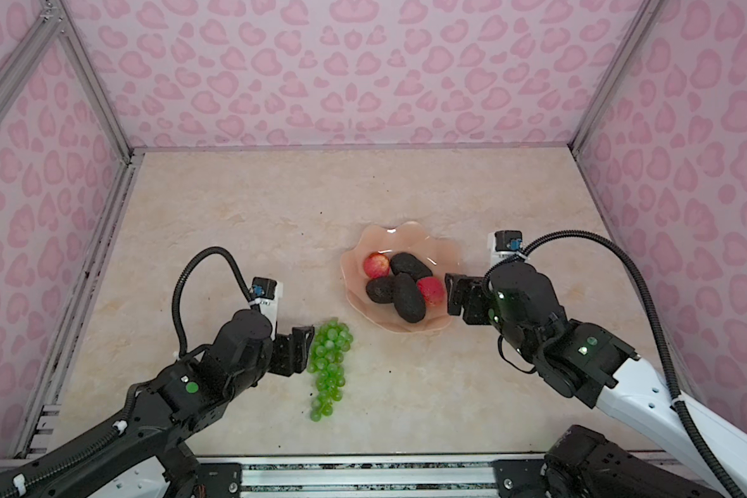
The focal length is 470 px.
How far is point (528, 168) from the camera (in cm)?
120.0
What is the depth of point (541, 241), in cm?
65.8
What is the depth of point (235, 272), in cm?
69.2
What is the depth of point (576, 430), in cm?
68.9
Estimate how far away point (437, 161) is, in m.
1.204
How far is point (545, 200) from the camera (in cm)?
113.4
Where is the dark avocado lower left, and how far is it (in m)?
(408, 298), 0.878 m
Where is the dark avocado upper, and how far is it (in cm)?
(380, 289), 91.6 cm
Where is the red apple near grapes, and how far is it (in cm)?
(376, 264), 94.6 cm
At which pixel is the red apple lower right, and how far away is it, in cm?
(433, 292), 90.0 cm
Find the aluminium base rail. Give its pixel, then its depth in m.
(471, 488), 0.758 m
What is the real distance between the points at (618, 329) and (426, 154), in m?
0.565
